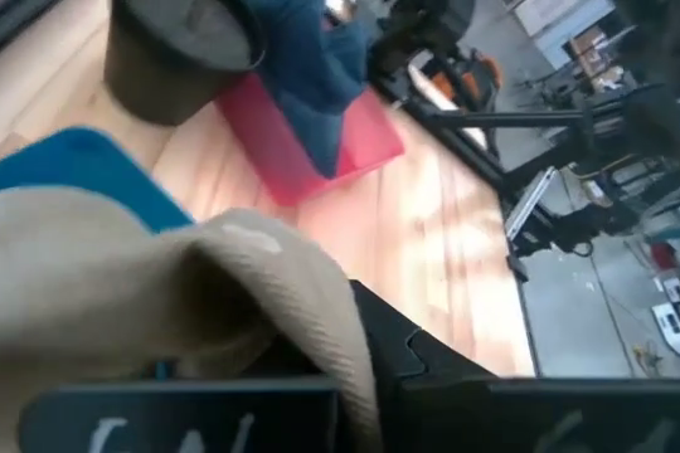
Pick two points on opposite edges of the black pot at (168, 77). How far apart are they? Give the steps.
Physical size ≈ 12.1 cm
Opposite edges: (105, 62), (258, 62)
Size in the image = 258 - 105 = 153 px
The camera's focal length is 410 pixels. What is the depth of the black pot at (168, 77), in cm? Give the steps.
Depth = focal length · physical size / size in the image = 410 · 12.1 / 153 = 32.4 cm
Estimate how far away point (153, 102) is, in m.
0.328
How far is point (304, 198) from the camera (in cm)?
40.0
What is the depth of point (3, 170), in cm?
20.5
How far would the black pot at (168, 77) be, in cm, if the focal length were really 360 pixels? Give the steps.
Depth = focal length · physical size / size in the image = 360 · 12.1 / 153 = 28.5 cm
